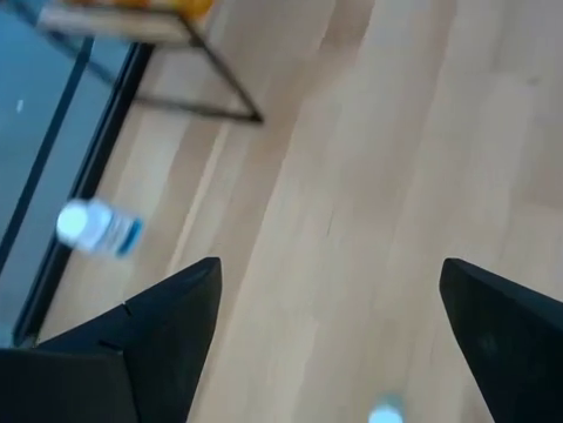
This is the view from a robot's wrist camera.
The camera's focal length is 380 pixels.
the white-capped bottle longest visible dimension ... 9.0 centimetres.
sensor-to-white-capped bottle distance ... 40.0 centimetres.
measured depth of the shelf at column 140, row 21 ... 31.7 centimetres.
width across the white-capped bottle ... 5.6 centimetres.
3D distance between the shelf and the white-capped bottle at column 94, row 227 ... 21.1 centimetres.
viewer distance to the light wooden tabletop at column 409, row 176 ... 38.8 centimetres.
